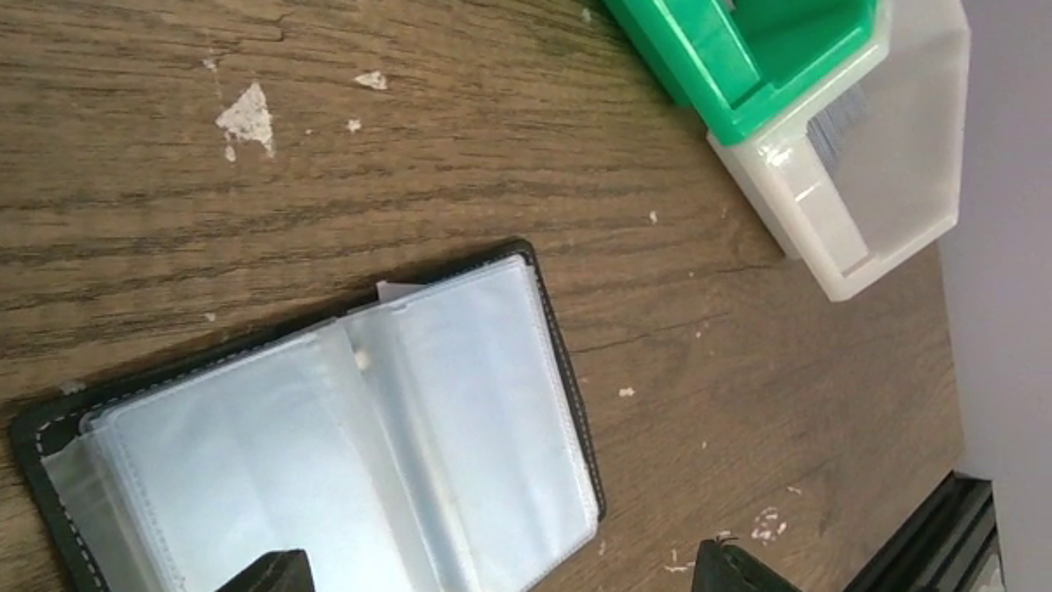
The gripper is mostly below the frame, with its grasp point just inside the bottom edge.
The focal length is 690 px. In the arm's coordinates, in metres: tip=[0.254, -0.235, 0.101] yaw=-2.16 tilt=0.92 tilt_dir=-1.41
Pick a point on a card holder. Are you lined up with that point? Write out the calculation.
Card holder: at (409, 395)
Where the gripper would land if lowered vertically: (256, 532)
Error right in the image: about 0.042 m
Error up in the image: about 0.033 m
Image right, in the arm's axes = (cos(yaw), sin(yaw)) = (cos(-2.16), sin(-2.16)) = (-0.556, -0.831)
Image up, in the arm's axes = (-sin(yaw), cos(yaw)) = (0.831, -0.556)
Move = error right * image right + error up * image up = 0.042 * (-0.556, -0.831) + 0.033 * (0.831, -0.556) = (0.004, -0.053) m
New position = tip + move = (0.254, -0.235) + (0.004, -0.053) = (0.258, -0.288) m
Length of the move = sqrt(0.004^2 + (-0.053)^2) = 0.053 m
Lined up (within 0.02 m)? 0.053 >= 0.02, so no
